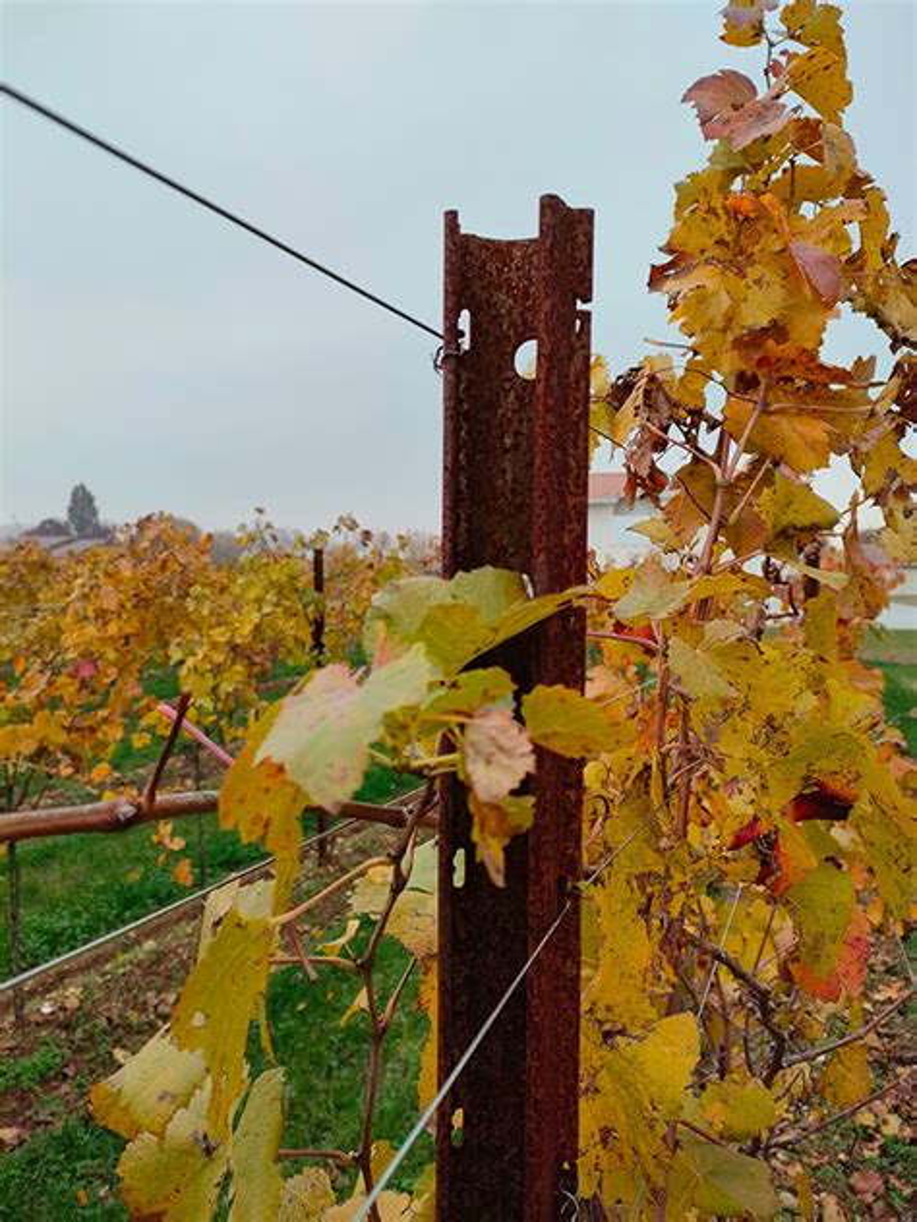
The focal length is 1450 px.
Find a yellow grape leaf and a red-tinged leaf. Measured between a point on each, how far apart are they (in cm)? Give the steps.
Yellow grape leaf: at (227, 996), depth ≈ 52.4 cm
Red-tinged leaf: at (734, 109), depth ≈ 87.4 cm
Offset across the image ≈ 50.9 cm
Depth offset = 87.4 - 52.4 = 35.0 cm
Straight-line distance = sqrt(offset across the image^2 + depth offset^2) = sqrt(50.9^2 + 35.0^2) = 61.8 cm
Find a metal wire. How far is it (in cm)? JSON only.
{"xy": [478, 1039], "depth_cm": 55.2}
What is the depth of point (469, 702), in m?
0.462
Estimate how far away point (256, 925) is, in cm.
53.2
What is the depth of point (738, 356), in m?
0.826
